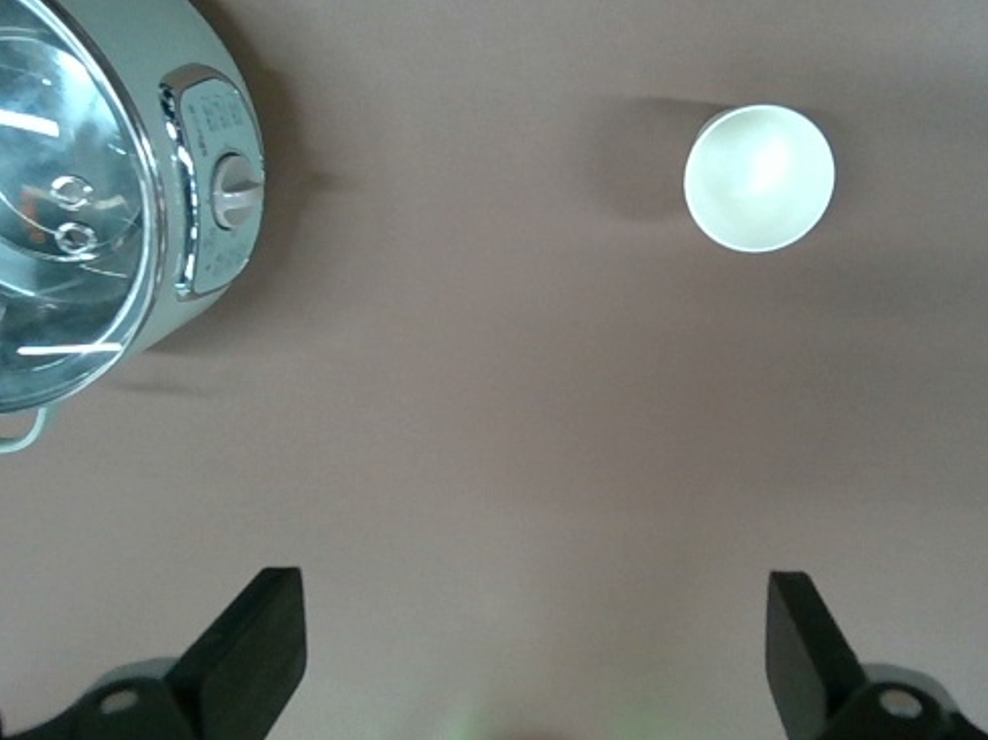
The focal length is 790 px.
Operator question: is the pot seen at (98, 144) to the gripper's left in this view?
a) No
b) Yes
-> b
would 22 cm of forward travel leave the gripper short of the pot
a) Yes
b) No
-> a
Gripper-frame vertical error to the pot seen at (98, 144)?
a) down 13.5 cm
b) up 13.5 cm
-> b
